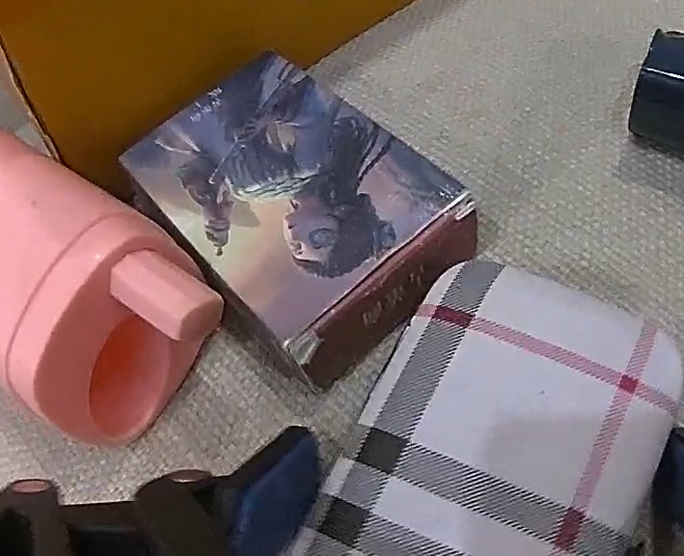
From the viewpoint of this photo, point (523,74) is 0.20 m away.
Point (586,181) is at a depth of 0.18 m.
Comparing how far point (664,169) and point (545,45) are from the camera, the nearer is point (664,169).
